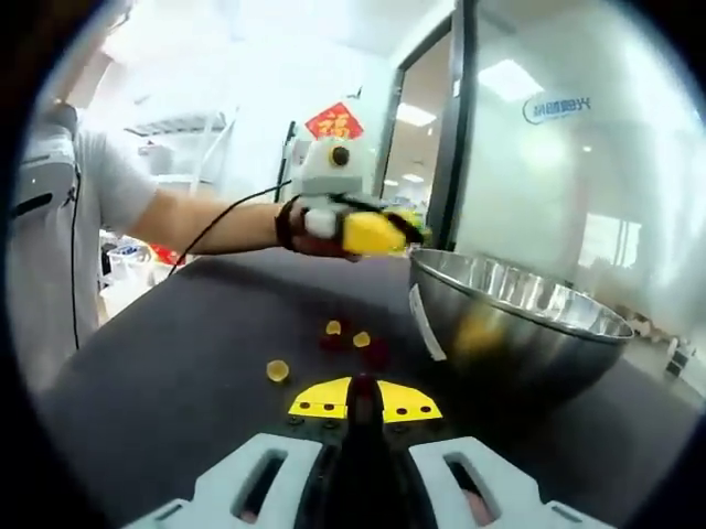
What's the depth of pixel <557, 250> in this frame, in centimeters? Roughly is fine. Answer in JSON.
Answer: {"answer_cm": 41}
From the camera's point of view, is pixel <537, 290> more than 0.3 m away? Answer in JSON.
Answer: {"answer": false}
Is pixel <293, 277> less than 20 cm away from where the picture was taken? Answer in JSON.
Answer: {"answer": false}
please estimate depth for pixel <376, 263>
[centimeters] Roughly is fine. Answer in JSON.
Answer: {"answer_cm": 55}
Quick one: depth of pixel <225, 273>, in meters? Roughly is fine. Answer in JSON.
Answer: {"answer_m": 0.29}
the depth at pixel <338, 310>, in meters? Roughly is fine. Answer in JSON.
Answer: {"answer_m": 0.27}
